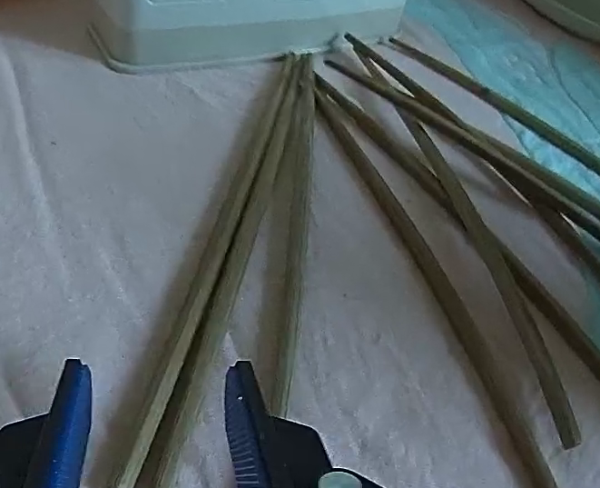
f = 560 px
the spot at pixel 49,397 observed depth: 14.6cm
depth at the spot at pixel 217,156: 22.8cm
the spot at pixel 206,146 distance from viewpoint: 23.1cm
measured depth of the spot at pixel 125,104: 23.7cm
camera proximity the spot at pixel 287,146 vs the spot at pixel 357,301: the spot at pixel 357,301
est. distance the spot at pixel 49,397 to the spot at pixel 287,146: 14.6cm
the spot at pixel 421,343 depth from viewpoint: 19.4cm
